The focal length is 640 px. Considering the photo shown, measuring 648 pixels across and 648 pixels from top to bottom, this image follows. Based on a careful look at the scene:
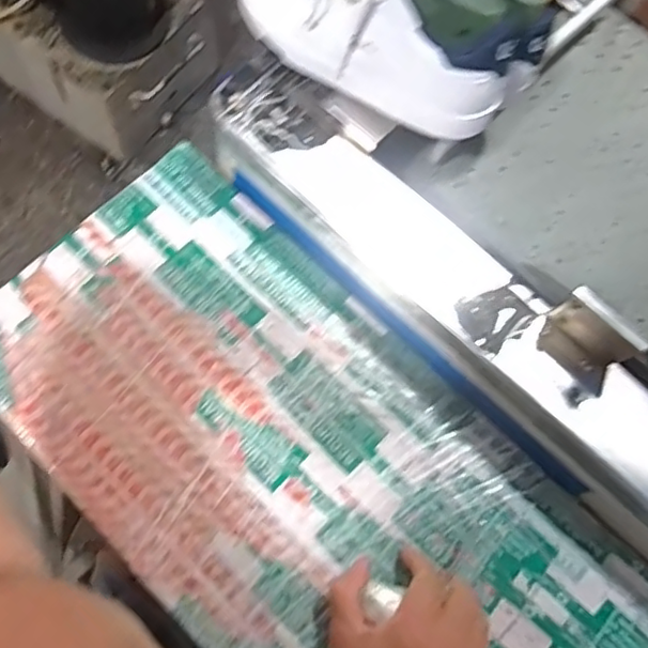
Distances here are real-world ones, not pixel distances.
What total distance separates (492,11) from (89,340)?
1.473 feet

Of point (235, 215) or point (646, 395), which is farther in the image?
point (235, 215)

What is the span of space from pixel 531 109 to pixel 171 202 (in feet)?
1.34

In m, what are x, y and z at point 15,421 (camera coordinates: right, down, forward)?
(-0.280, 0.089, 0.561)

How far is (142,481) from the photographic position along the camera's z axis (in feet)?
1.85

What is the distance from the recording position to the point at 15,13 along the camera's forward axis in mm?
1181

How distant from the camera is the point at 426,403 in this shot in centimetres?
62.3

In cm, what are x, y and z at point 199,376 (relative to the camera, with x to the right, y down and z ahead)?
(-11.8, 5.0, 59.9)

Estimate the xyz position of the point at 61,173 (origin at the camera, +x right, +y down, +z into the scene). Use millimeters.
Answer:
(-601, -343, 1392)

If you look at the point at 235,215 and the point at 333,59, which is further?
the point at 235,215

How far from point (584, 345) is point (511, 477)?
0.454 feet

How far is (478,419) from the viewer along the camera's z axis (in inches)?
24.64

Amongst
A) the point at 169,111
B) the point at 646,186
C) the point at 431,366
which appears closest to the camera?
the point at 431,366

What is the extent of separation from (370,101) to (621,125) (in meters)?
0.32

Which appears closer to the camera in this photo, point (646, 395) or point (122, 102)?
point (646, 395)

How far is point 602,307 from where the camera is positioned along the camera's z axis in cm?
53.0

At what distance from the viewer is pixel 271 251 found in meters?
0.65

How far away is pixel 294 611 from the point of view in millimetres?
555

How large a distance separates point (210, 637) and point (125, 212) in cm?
39.8

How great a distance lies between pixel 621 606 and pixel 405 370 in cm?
26.4

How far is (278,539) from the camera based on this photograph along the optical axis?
568mm

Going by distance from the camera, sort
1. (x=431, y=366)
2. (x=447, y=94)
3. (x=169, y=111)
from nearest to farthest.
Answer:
1. (x=447, y=94)
2. (x=431, y=366)
3. (x=169, y=111)

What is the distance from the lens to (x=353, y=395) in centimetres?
61.5
